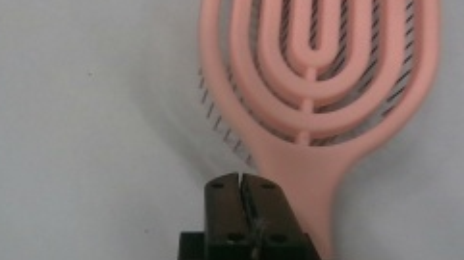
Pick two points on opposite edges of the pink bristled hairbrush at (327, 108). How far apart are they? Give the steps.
Physical size ≈ 6.2 cm
Edges: (210, 108), (416, 108)
Apparent size = 416 - 210 = 206 px
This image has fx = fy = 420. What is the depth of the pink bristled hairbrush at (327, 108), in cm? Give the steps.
Depth = focal length · physical size / apparent size = 420 · 6.2 / 206 = 12.6 cm
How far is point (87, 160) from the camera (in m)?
0.149
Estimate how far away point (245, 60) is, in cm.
12.6
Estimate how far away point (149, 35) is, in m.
0.163
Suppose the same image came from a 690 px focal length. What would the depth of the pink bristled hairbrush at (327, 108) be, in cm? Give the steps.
Depth = focal length · physical size / apparent size = 690 · 6.2 / 206 = 20.8 cm
